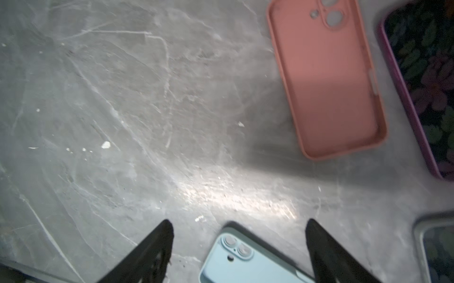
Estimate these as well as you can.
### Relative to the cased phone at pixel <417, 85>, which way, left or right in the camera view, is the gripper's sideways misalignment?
left

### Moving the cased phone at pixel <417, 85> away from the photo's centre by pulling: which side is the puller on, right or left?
right

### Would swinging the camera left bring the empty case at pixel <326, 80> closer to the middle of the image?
no

